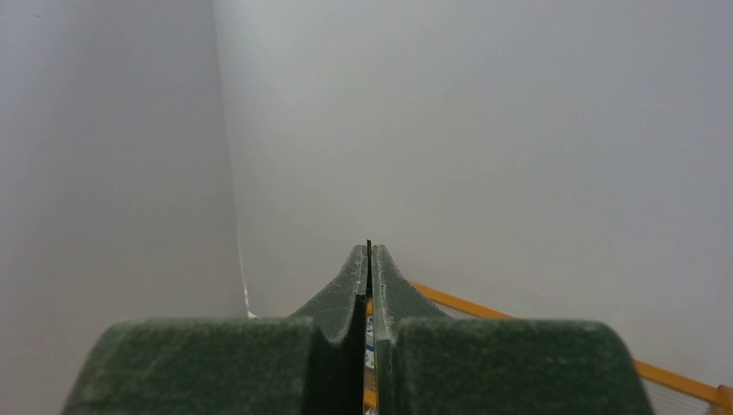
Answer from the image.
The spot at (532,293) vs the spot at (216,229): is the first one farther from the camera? No
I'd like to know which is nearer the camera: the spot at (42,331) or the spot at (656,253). spot at (656,253)
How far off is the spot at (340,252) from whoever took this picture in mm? 769
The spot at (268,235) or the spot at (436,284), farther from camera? spot at (268,235)
